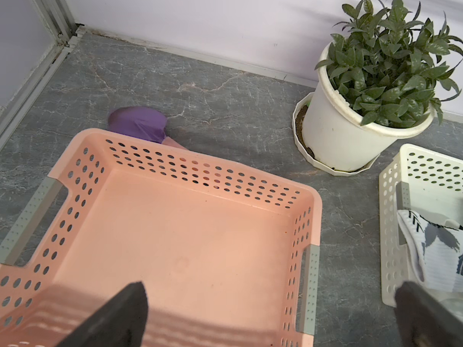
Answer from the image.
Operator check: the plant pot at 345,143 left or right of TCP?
right
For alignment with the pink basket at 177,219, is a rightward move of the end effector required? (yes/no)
no
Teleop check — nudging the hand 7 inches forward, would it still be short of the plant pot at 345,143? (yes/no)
yes
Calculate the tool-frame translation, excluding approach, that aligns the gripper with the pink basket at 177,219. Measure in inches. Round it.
left 5, down 6
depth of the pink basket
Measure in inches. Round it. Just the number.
14
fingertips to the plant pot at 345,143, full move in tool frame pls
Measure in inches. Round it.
right 4, down 3, forward 11
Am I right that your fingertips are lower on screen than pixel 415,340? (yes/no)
no
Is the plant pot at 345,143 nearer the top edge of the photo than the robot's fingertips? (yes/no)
yes
